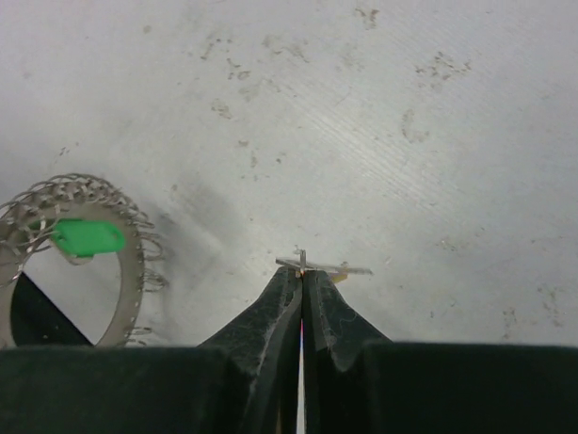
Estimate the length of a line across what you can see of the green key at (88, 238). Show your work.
Actual span ≈ 2.0 cm
Edges: (88, 220), (88, 256)
Span in pixels = 256 − 220 = 36 px
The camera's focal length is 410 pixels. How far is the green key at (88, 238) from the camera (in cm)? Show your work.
Distance from the camera = focal length × actual span / span in pixels = 410 × 2.0 / 36 = 22.8 cm
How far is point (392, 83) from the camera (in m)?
0.303
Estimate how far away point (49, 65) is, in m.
0.367
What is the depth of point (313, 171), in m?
0.313
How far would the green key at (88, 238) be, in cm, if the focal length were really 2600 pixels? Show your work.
Distance from the camera = focal length × actual span / span in pixels = 2600 × 2.0 / 36 = 144.4 cm
